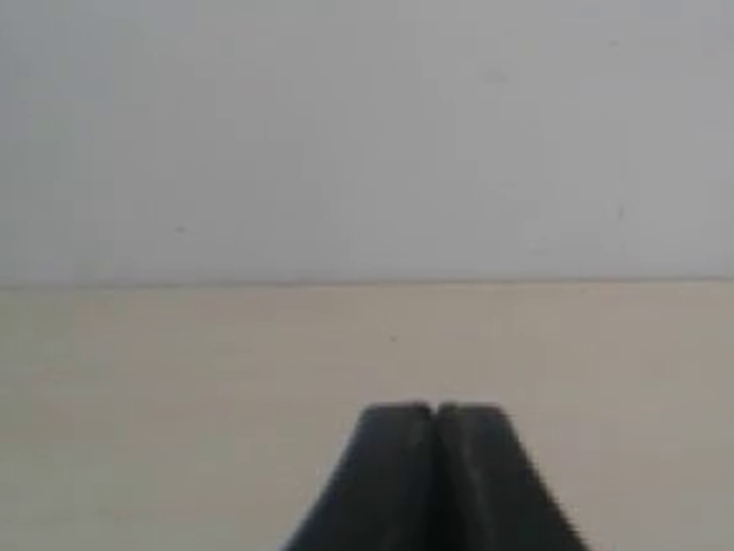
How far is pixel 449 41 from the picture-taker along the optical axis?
67.0 centimetres

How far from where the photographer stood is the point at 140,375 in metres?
0.64

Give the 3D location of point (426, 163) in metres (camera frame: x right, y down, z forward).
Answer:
(0.034, -0.064, 0.704)

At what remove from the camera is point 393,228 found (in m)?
0.72

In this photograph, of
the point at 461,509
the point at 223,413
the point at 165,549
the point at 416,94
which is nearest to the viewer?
the point at 461,509

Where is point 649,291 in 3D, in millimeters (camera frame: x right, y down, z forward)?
(167, 10, 734)

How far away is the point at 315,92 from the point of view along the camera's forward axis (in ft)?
2.22

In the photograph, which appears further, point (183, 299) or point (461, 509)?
point (183, 299)

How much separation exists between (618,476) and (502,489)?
472mm

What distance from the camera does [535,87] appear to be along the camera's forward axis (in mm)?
687

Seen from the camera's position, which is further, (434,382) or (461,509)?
(434,382)

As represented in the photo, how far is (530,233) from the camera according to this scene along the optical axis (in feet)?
2.40

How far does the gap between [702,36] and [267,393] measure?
0.31 metres

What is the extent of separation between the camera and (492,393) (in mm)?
626

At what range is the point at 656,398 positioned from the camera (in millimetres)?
617

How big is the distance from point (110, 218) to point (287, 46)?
0.14 m

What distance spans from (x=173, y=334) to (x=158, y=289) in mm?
60

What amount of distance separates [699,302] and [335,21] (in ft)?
0.87

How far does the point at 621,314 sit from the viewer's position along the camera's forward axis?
0.70 m

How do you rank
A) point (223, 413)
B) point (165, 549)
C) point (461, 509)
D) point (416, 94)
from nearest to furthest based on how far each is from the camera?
1. point (461, 509)
2. point (165, 549)
3. point (223, 413)
4. point (416, 94)

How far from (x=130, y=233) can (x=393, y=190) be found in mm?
150

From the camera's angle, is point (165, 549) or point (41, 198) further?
point (41, 198)

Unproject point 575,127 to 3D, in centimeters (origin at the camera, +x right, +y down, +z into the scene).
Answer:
(11.9, -8.4, 70.1)
